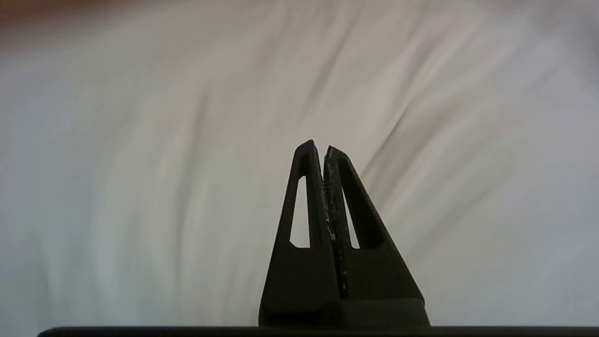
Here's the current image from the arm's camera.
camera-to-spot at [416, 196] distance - 259 millimeters
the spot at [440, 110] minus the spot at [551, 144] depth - 53 millimeters
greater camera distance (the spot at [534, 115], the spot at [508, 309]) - the spot at [534, 115]
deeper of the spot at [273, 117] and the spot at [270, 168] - the spot at [273, 117]
